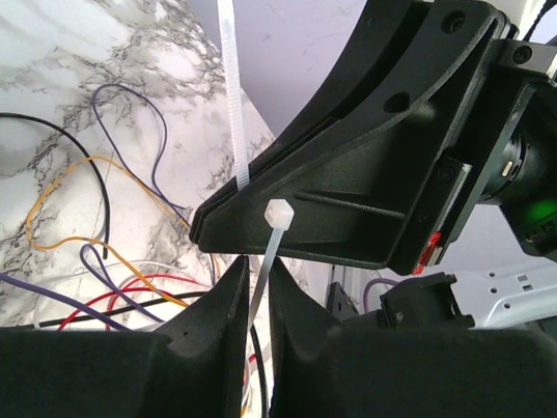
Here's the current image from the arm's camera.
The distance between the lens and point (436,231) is 16.2 cm.
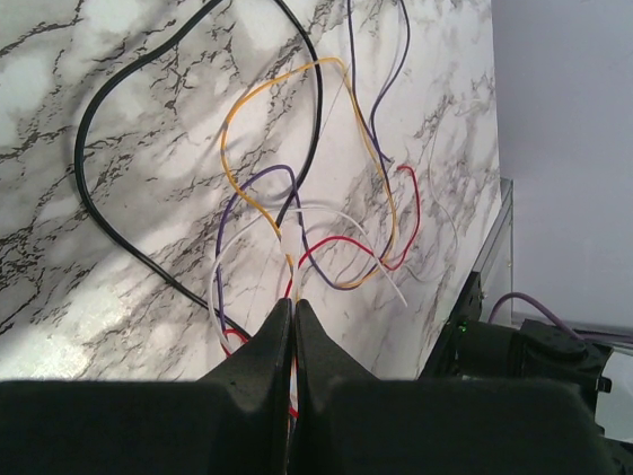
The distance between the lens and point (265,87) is 21.1 cm.
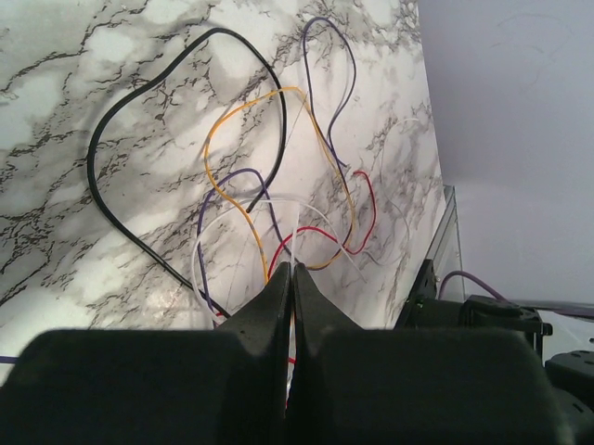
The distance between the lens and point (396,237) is 44.4 cm.
